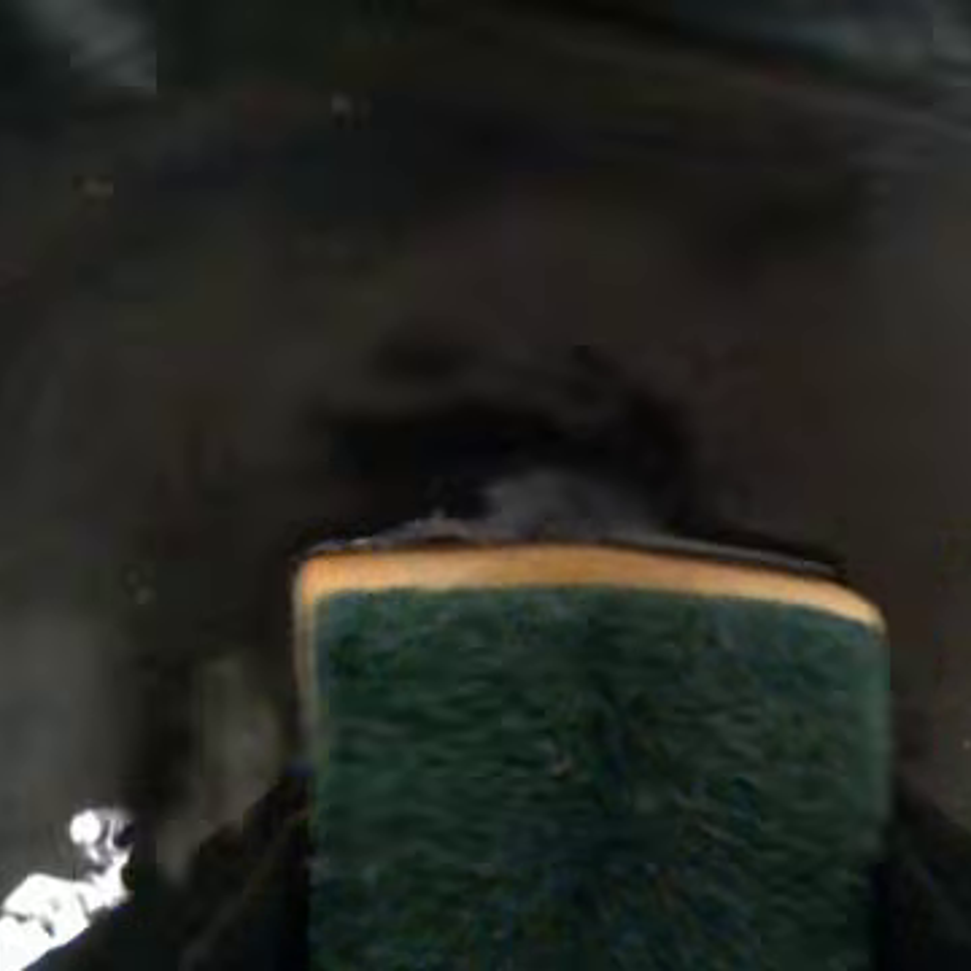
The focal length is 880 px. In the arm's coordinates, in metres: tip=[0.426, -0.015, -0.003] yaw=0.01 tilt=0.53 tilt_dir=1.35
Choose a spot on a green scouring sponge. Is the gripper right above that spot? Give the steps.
Green scouring sponge: pixel (602, 740)
Spot straight below the gripper: (588, 797)
Gap right in the image: about -0.001 m
Gap up in the image: about 0.009 m
Image right, in the arm's axes = (cos(yaw), sin(yaw)) = (cos(0.01), sin(0.01)) = (1.000, 0.010)
Image up, in the arm's axes = (-sin(yaw), cos(yaw)) = (-0.010, 1.000)
Move = gap right * image right + gap up * image up = -0.001 * (1.000, 0.010) + 0.009 * (-0.010, 1.000) = (-0.001, 0.009) m
New position = tip + move = (0.426, -0.015) + (-0.001, 0.009) = (0.425, -0.006) m
Length of the move = sqrt((-0.001)^2 + 0.009^2) = 0.009 m
Lined up (within 0.02 m)? 0.009 < 0.02, so yes
